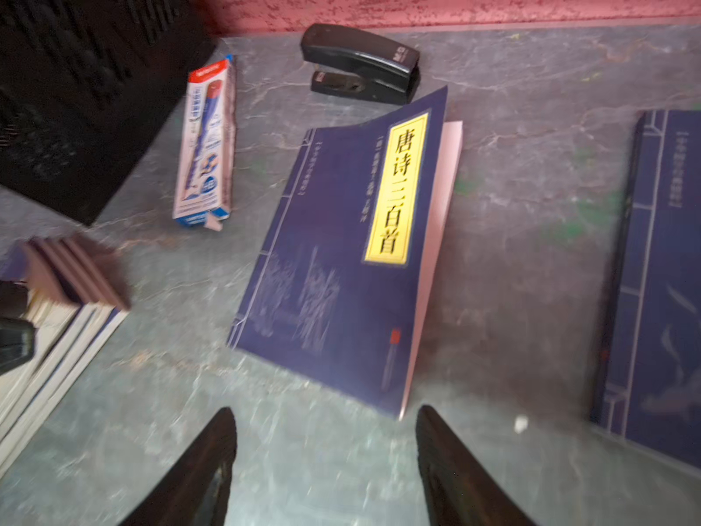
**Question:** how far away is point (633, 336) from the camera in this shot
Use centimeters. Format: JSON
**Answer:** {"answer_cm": 16.6}

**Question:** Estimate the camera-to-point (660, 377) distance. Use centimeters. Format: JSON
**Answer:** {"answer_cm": 15.8}

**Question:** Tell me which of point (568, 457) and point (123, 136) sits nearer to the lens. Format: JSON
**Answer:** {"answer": "point (568, 457)"}

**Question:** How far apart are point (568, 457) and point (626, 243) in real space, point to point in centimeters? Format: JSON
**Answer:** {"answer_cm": 11.4}

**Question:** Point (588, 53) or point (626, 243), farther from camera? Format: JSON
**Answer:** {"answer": "point (588, 53)"}

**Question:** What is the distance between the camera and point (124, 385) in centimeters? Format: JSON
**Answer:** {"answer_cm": 22.4}

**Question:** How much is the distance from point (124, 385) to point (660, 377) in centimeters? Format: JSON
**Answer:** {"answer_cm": 34.2}

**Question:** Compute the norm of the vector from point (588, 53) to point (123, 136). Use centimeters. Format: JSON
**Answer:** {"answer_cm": 42.5}

